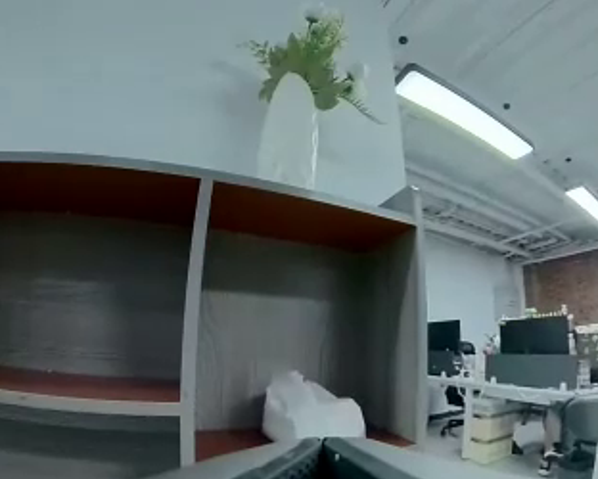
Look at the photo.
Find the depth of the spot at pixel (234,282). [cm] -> 37.5 cm
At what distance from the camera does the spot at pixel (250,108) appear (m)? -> 0.474 m
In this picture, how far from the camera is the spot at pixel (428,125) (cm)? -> 220.7 cm
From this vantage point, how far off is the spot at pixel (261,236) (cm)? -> 40.4 cm
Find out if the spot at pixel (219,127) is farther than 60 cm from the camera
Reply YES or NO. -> NO
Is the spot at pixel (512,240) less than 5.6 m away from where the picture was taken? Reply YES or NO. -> YES
